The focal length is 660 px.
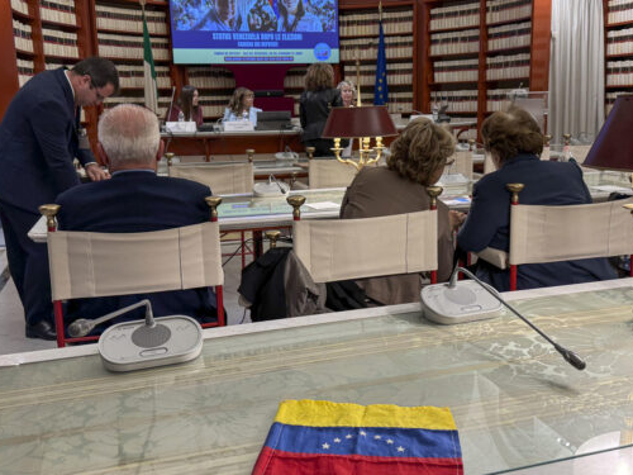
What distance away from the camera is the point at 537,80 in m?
8.51

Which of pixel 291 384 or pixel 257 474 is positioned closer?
pixel 257 474

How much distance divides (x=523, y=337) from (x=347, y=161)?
8.63 feet

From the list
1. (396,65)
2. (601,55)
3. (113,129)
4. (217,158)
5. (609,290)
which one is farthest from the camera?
(396,65)

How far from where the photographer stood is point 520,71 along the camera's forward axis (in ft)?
28.8

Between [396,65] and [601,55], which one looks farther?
[396,65]

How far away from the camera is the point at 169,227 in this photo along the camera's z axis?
225 cm

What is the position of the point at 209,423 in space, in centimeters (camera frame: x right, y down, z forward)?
(-16, 28, 101)

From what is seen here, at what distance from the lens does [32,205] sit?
137 inches

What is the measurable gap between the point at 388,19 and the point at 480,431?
9949 millimetres

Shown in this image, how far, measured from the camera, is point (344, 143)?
5.80 meters

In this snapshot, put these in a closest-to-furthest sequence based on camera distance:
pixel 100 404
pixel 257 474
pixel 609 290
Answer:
pixel 257 474, pixel 100 404, pixel 609 290

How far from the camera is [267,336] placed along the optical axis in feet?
4.55

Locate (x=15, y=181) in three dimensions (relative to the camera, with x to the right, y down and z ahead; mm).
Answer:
(-1539, -286, 3457)

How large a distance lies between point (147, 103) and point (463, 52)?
15.0 feet

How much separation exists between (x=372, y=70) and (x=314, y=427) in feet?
32.3

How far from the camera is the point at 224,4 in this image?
9.45 metres

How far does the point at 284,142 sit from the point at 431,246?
5.12 m

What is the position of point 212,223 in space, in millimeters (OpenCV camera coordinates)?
(-308, -41, 1971)

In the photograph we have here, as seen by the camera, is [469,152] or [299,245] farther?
[469,152]

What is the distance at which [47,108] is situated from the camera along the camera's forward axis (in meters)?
3.34

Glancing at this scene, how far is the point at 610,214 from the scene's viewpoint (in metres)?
2.17

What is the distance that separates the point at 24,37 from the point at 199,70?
3060 mm
